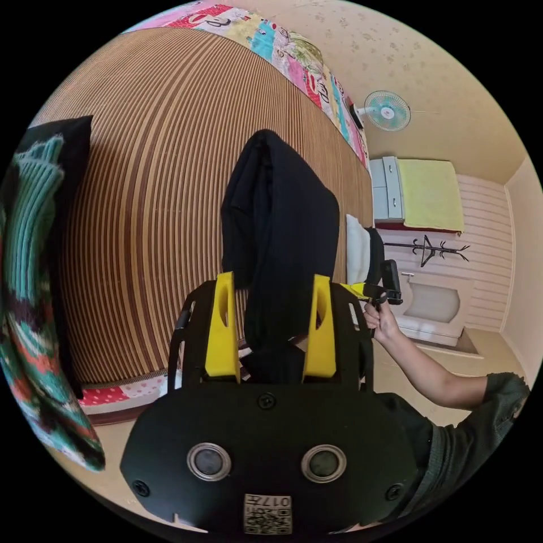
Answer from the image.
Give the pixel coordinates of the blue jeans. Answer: not in view
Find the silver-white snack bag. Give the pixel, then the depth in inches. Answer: no silver-white snack bag in view
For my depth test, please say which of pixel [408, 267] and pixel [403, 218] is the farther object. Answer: pixel [408, 267]
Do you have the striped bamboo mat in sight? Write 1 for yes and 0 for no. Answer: 1
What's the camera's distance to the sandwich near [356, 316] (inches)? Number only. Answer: sandwich not found
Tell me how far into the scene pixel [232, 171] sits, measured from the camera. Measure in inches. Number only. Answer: 9.2
